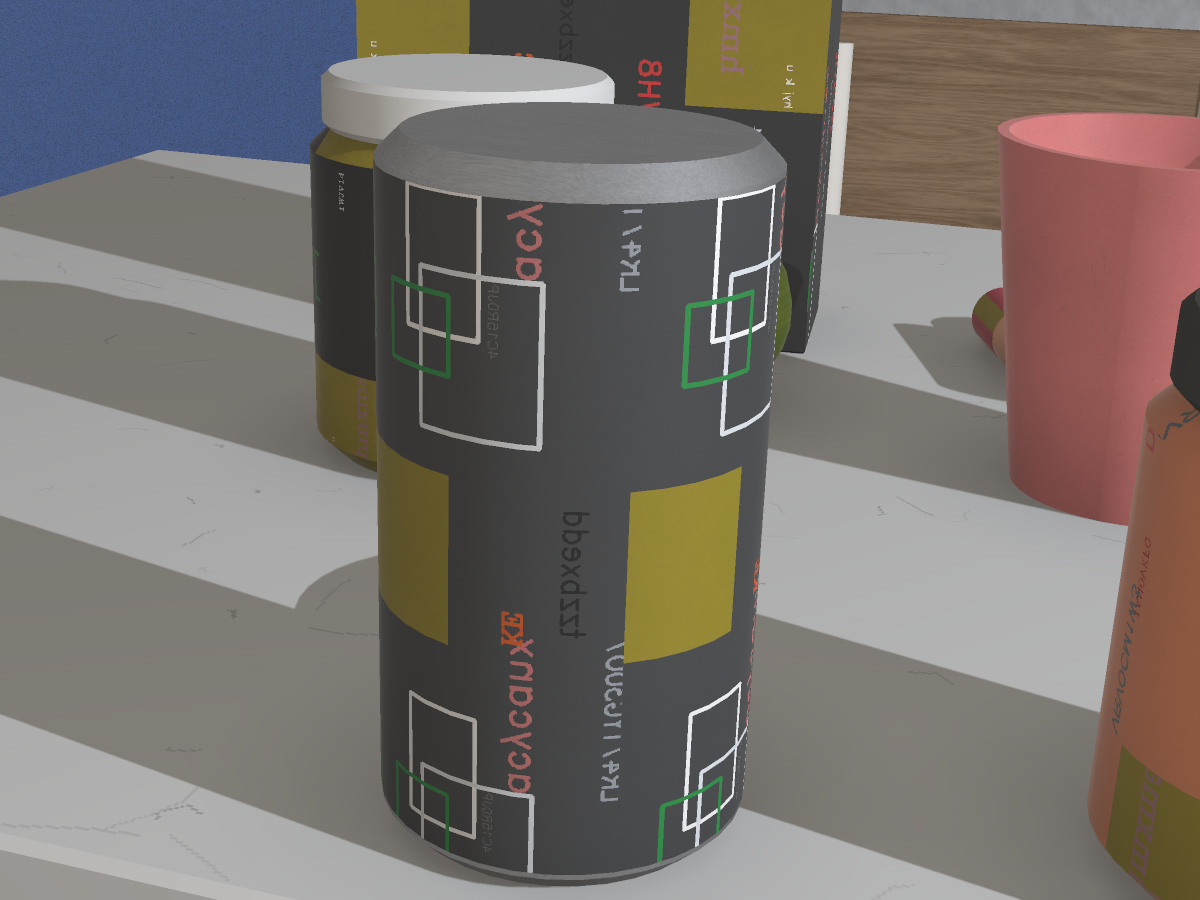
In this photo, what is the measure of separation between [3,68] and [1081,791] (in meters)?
3.509

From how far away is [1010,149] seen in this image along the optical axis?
43.6 centimetres

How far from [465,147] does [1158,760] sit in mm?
147

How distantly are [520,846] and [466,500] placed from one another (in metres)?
0.060

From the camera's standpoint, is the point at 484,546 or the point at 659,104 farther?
the point at 659,104

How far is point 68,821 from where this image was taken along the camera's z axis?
0.299 m

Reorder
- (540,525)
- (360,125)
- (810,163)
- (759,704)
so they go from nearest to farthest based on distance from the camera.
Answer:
(540,525) → (759,704) → (360,125) → (810,163)

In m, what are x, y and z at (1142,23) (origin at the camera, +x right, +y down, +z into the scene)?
(1.077, -0.847, 3.374)

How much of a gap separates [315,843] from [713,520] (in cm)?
9.3

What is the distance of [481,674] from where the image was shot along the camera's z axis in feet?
0.888

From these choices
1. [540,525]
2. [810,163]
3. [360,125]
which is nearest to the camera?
[540,525]

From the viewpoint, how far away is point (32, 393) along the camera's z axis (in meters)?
0.518

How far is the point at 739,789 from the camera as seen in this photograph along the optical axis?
30.1 cm

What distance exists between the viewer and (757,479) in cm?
27.8

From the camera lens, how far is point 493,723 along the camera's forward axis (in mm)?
273

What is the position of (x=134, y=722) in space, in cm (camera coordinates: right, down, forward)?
(-9.1, 5.3, 33.3)

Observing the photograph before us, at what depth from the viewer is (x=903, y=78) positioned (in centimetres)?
177.6

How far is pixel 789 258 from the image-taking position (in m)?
0.574

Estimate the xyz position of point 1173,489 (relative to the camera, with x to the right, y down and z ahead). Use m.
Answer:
(0.089, 0.006, 0.265)

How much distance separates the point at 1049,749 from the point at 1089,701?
0.080ft

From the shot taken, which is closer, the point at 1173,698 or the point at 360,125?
the point at 1173,698

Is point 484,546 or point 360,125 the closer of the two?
point 484,546
